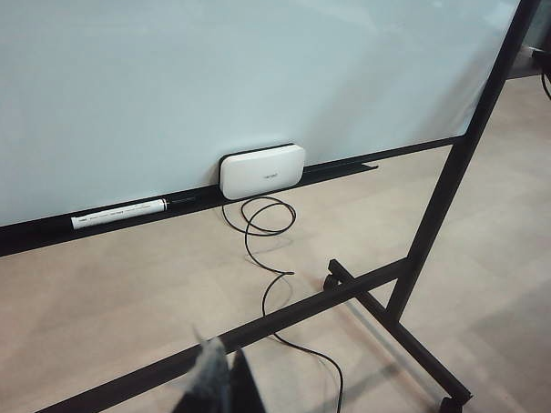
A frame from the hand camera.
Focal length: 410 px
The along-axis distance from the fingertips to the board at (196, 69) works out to 41.2cm.
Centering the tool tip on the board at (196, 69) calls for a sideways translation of 7.5cm to the left.
